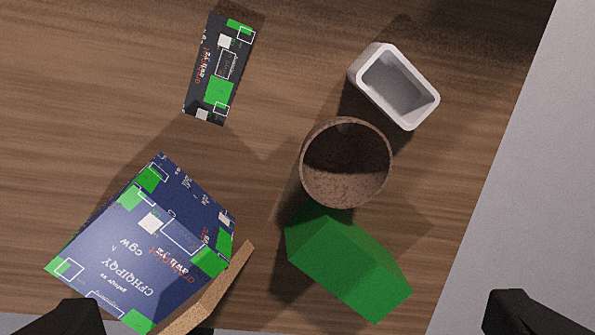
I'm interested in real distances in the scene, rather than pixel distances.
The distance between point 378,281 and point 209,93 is 25.0 centimetres.
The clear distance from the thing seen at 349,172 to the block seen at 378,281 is 1.3 centimetres.
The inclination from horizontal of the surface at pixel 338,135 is 0 degrees.
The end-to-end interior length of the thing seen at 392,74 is 7.0 centimetres.
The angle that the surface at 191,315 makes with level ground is 19 degrees.
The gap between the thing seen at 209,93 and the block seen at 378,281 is 12.2 centimetres.
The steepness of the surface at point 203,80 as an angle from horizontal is 9 degrees.
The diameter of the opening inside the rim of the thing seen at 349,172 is 7.9 centimetres.
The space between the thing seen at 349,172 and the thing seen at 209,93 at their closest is 8.0 centimetres.
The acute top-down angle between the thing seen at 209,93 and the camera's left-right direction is 68 degrees.
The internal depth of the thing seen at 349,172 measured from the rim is 6.2 centimetres.
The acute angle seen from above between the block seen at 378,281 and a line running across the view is 44 degrees.
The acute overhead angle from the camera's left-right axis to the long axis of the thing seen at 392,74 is 42 degrees.
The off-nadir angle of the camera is 21 degrees.
